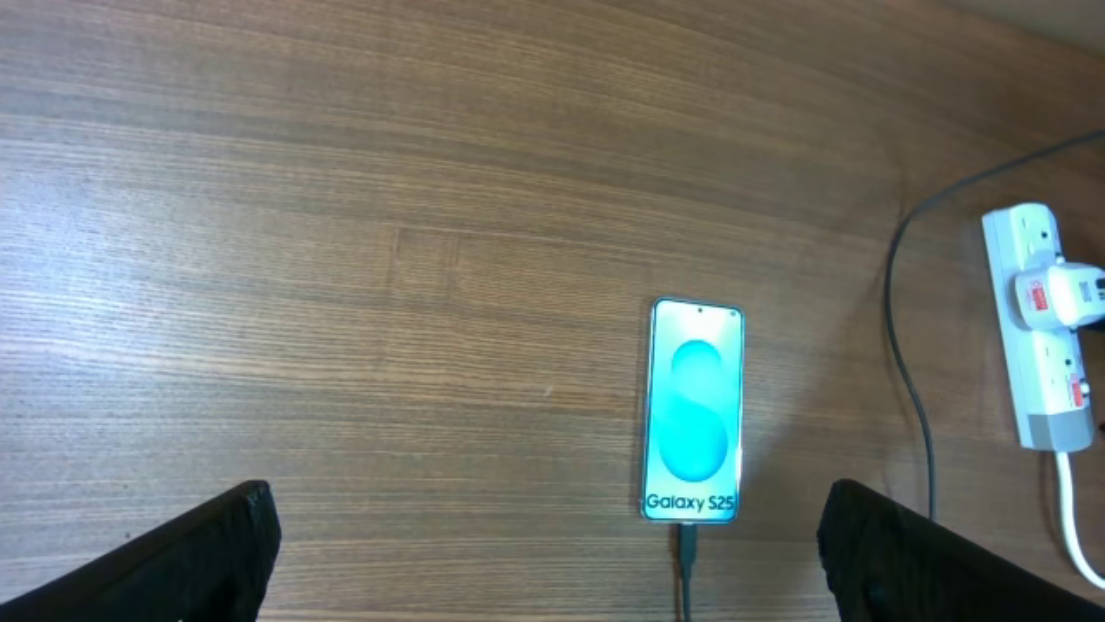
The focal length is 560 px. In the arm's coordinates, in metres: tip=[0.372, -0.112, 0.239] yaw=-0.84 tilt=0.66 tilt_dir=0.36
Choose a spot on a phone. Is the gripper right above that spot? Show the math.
Phone: at (696, 337)
Spot straight below the gripper: (434, 429)
Offset right in the picture: about 0.172 m
Offset up in the picture: about 0.062 m
Picture right, in the arm's axes = (cos(yaw), sin(yaw)) = (cos(-0.84), sin(-0.84)) = (0.667, -0.745)
Picture up, in the arm's axes = (-sin(yaw), cos(yaw)) = (0.745, 0.667)
Move = offset right * picture right + offset up * picture up = 0.172 * (0.667, -0.745) + 0.062 * (0.745, 0.667) = (0.161, -0.087) m
Goal = tip + move = (0.372, -0.112) + (0.161, -0.087) = (0.533, -0.199) m
Length of the move = sqrt(0.161^2 + (-0.087)^2) = 0.183 m
Lined up (within 0.02 m)? 0.183 >= 0.02, so no
